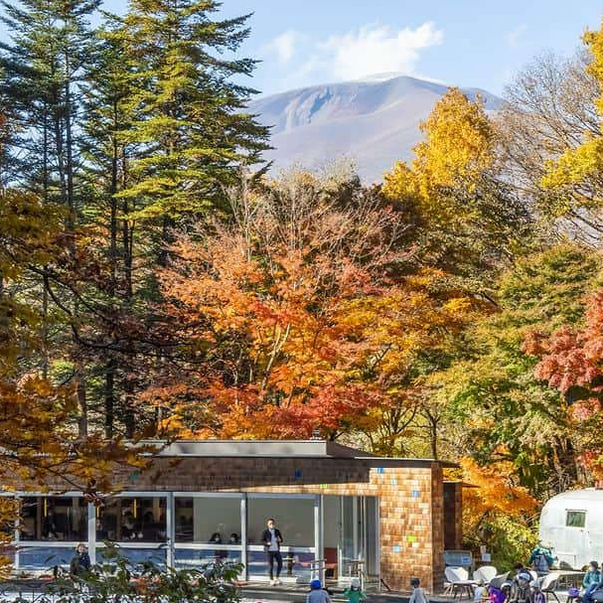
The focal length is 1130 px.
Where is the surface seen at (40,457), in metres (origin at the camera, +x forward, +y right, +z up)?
(5.28, -1.22, -0.73)

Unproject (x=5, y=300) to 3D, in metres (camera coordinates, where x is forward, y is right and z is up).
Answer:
(5.52, -1.44, 0.00)

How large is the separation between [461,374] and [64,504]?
1001 centimetres

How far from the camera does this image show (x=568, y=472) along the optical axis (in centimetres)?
2953

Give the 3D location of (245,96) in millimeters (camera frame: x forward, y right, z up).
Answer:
(38356, -1868, 6895)

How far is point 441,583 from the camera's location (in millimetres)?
23299

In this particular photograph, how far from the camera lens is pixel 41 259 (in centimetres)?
578

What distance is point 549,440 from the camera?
28339 mm

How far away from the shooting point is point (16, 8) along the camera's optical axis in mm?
38355

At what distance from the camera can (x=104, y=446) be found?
18.2ft

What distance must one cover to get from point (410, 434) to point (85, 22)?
17.5 meters

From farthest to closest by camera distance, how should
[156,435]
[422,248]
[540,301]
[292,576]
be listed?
[422,248] → [540,301] → [292,576] → [156,435]

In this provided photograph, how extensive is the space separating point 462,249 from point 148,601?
2831 centimetres

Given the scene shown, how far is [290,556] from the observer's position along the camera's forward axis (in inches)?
922

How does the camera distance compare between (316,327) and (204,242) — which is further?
(204,242)

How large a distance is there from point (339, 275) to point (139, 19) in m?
14.4

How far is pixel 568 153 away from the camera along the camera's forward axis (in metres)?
30.1

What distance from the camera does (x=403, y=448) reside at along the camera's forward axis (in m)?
32.3

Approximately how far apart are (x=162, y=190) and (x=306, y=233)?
7725 millimetres

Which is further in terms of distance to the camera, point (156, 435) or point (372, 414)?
point (372, 414)

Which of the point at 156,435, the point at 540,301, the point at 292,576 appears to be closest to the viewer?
the point at 156,435

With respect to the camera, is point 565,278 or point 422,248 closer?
point 565,278

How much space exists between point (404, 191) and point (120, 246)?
9.41m
